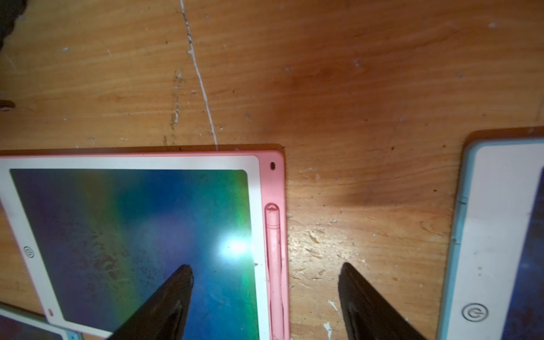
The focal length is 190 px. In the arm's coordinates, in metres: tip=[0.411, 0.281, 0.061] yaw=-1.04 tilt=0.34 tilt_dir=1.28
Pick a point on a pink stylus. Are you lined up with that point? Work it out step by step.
Pink stylus: at (271, 209)
Where the gripper would land: (281, 231)
Error right in the image: about -0.008 m
Error up in the image: about 0.015 m
Image right, in the arm's axes = (cos(yaw), sin(yaw)) = (cos(-1.04), sin(-1.04)) = (0.506, -0.862)
Image up, in the arm's axes = (-sin(yaw), cos(yaw)) = (0.862, 0.506)
Move = error right * image right + error up * image up = -0.008 * (0.506, -0.862) + 0.015 * (0.862, 0.506) = (0.009, 0.014) m
New position = tip + move = (0.411, 0.281) + (0.009, 0.014) = (0.420, 0.295) m
Distance to move = sqrt(0.009^2 + 0.014^2) = 0.017 m
Lined up (within 0.02 m)? 0.017 < 0.02, so yes
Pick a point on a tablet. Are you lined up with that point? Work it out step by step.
Tablet: at (112, 218)
Where the gripper would land: (281, 231)
Error right in the image: about -0.151 m
Error up in the image: about -0.009 m, after correcting for the viewing angle (in raw pixels, the point is above the landing spot)
Image right, in the arm's axes = (cos(yaw), sin(yaw)) = (cos(-1.04), sin(-1.04)) = (0.506, -0.862)
Image up, in the arm's axes = (-sin(yaw), cos(yaw)) = (0.862, 0.506)
Move = error right * image right + error up * image up = -0.151 * (0.506, -0.862) + (-0.009) * (0.862, 0.506) = (-0.084, 0.126) m
New position = tip + move = (0.411, 0.281) + (-0.084, 0.126) = (0.327, 0.407) m
Distance to move = sqrt((-0.084)^2 + 0.126^2) = 0.151 m
Lined up (within 0.02 m)? 0.151 >= 0.02, so no
